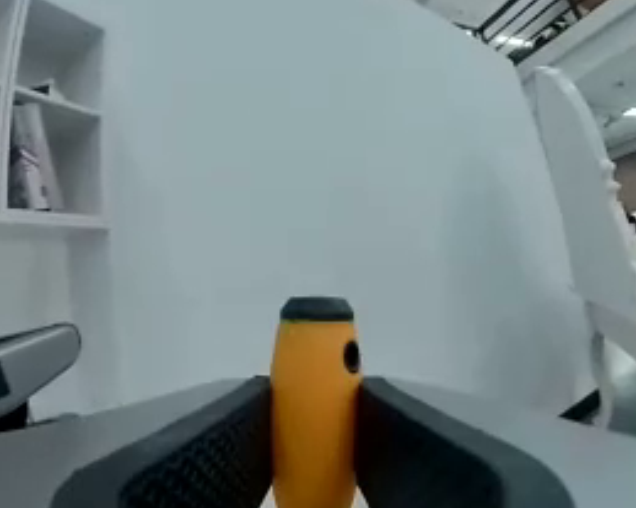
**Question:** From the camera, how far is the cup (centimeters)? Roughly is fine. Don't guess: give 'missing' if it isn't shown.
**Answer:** missing

**Question:** Find the screwdriver and give the pixel. Don't guess: give 'missing' if it isn't shown.
**Answer:** (x=310, y=445)

